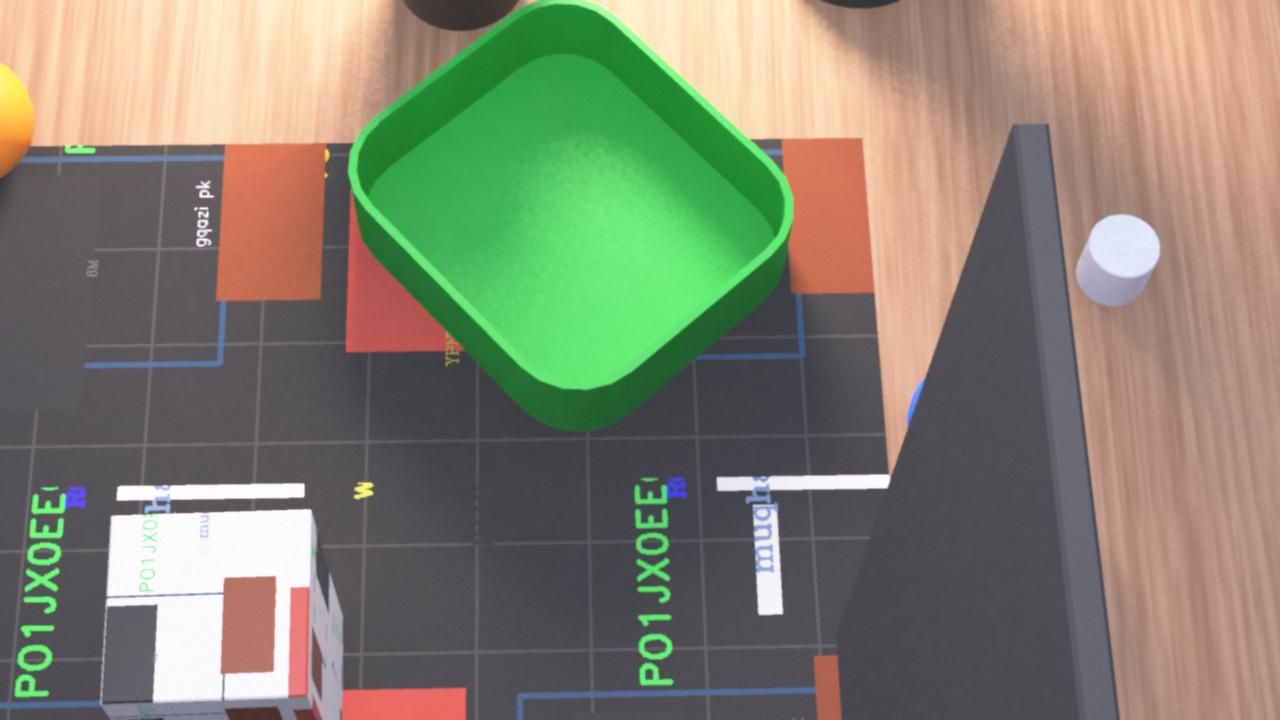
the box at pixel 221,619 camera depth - 81.3 centimetres.
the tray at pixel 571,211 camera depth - 103.0 centimetres.
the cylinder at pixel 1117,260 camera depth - 99.7 centimetres.
